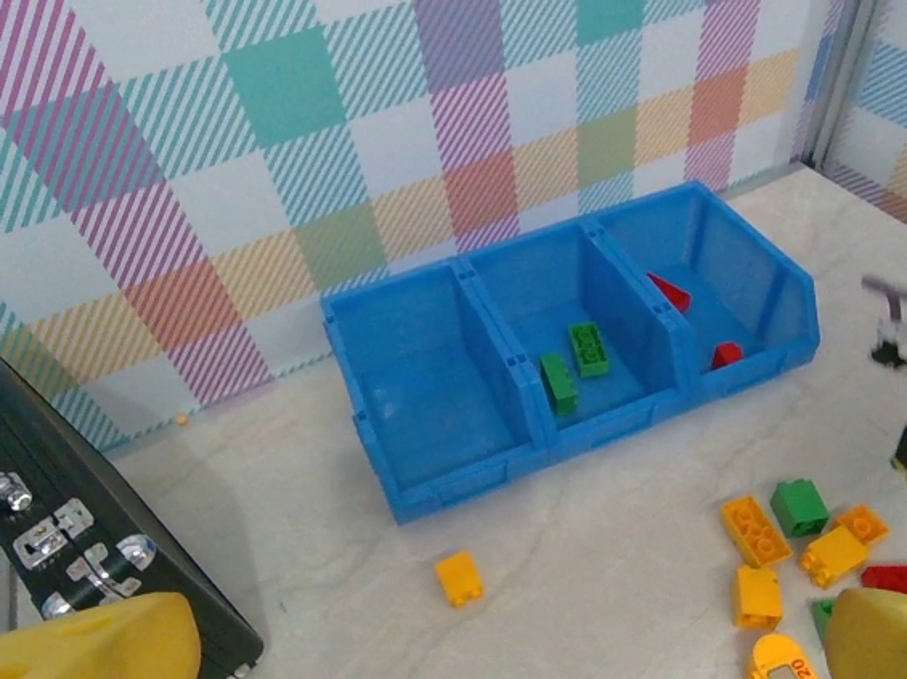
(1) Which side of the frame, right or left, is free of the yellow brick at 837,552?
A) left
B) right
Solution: A
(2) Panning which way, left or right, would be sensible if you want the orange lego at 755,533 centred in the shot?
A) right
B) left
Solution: A
